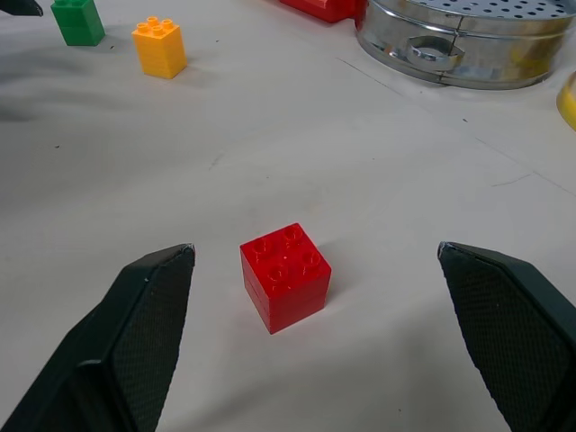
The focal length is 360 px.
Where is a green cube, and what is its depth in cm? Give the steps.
Location: (78, 22)
Endpoints: (59, 28), (98, 14)
Size in the image = sqrt((98 - 59)^2 + (28 - 14)^2) = 41 px
True size ≈ 4.0 cm
Depth = focal length * true size / size in the image = 360 * 4.0 / 41 = 35.1 cm
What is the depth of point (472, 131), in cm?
28.3
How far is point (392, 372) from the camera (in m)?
0.145
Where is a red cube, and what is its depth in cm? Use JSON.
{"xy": [283, 276], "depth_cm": 14.5}
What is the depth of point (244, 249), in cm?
15.6
